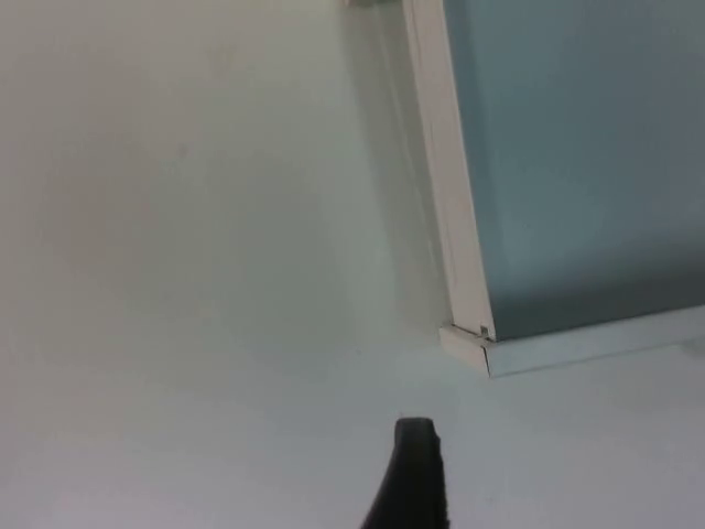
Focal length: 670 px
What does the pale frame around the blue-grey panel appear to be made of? Painted wood, plastic or metal; it is unclear which
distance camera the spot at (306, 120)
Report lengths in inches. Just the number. 13
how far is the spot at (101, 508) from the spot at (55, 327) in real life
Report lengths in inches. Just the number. 3
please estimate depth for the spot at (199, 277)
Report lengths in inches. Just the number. 12
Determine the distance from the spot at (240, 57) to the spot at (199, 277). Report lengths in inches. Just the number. 4
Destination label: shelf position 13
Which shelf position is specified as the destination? Shelf position 13
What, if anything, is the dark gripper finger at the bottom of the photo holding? Nothing
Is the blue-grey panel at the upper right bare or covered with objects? Bare
